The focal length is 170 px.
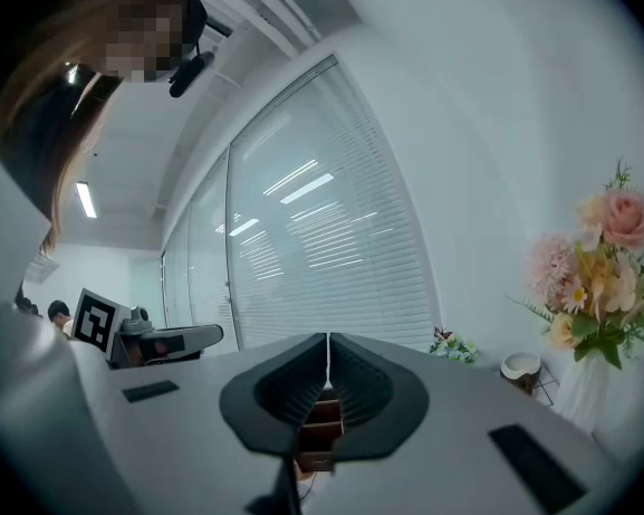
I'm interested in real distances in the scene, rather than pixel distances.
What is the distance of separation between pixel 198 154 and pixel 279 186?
2.094 metres

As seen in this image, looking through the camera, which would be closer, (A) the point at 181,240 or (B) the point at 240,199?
(B) the point at 240,199

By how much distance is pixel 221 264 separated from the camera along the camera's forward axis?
1.107 meters

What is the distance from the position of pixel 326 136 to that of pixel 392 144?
0.319 metres

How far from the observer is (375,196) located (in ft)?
1.725

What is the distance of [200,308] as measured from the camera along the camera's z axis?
4.579 ft

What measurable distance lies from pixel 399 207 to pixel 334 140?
41.0 centimetres

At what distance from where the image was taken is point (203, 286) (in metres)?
1.333

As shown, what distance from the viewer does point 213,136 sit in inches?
59.29

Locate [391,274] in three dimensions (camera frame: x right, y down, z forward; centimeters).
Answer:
(21.4, 5.3, 49.9)

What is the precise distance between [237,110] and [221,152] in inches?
18.81

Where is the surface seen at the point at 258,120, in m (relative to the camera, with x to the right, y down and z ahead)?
(-0.479, -1.009, 0.995)

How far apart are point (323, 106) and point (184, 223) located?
7.316ft

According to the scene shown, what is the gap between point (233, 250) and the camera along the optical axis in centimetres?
101.8

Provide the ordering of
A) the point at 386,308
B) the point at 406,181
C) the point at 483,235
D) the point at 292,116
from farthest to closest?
the point at 292,116 > the point at 386,308 > the point at 406,181 > the point at 483,235

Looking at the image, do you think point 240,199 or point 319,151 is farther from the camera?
point 240,199

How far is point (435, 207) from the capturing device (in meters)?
0.399

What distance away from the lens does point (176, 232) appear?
7.196 ft

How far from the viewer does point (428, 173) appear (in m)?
0.406

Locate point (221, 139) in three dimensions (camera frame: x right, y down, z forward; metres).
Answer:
(-1.023, -1.181, 1.345)

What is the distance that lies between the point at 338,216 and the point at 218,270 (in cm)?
101.8

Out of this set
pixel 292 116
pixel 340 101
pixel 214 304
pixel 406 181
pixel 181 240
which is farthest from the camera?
pixel 181 240

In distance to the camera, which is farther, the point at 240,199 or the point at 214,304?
the point at 214,304
